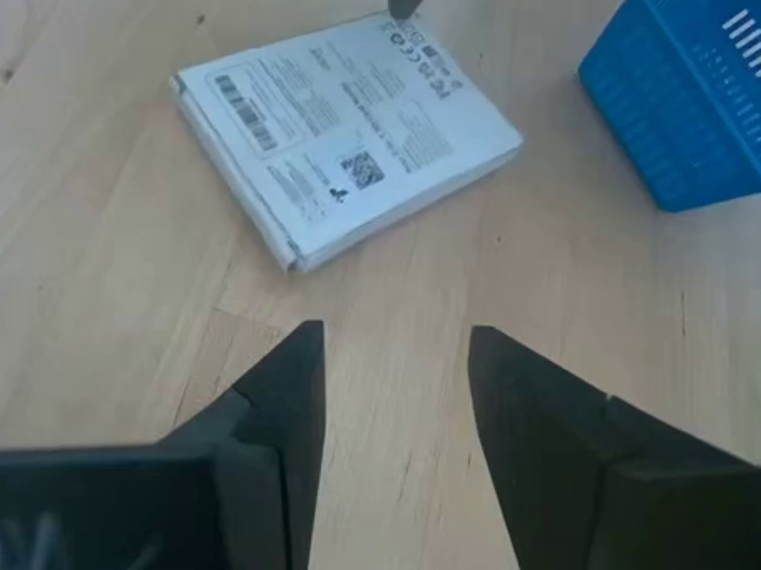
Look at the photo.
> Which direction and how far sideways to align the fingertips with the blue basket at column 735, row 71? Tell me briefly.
Roughly 21.6 cm to the right.
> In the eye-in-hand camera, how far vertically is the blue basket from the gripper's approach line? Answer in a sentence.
The blue basket is 5.2 cm up.
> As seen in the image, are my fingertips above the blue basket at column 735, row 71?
No.
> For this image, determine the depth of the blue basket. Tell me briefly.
About 32.1 cm from the camera.
